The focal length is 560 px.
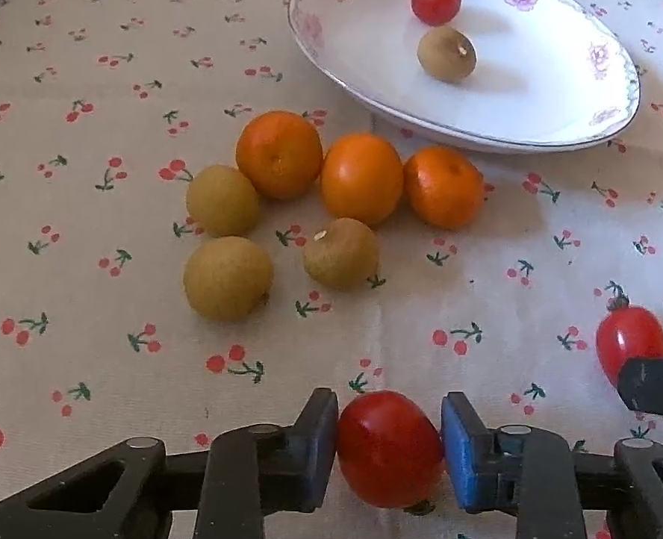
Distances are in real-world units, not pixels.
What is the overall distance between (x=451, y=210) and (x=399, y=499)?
0.112 meters

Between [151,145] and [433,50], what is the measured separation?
0.452 ft

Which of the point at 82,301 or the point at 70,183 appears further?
the point at 70,183

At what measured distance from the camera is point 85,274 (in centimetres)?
19.4

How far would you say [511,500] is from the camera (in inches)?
3.75

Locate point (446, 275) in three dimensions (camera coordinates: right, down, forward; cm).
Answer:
(4.4, 0.2, 21.0)

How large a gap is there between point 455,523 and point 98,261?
15.5 centimetres

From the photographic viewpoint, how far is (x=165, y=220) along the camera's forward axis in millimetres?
211

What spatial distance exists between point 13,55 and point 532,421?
0.312 meters

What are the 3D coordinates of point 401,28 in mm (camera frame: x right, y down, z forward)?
(36, -133, 288)

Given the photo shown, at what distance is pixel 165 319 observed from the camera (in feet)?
0.619

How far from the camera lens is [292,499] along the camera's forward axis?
10.2 centimetres

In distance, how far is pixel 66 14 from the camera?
285 millimetres

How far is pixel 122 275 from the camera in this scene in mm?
196

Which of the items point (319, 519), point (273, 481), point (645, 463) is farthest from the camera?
point (319, 519)

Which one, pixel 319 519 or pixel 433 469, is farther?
pixel 319 519

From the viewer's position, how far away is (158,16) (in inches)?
11.37

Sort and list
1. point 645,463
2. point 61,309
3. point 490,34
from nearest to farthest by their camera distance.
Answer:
1. point 645,463
2. point 61,309
3. point 490,34

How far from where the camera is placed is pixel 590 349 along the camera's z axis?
197 millimetres

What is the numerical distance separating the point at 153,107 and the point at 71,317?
11.0cm

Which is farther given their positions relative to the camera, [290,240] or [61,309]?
[290,240]

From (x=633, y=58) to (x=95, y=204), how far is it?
1.099 feet

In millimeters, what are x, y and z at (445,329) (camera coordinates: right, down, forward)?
(41, 22, 197)
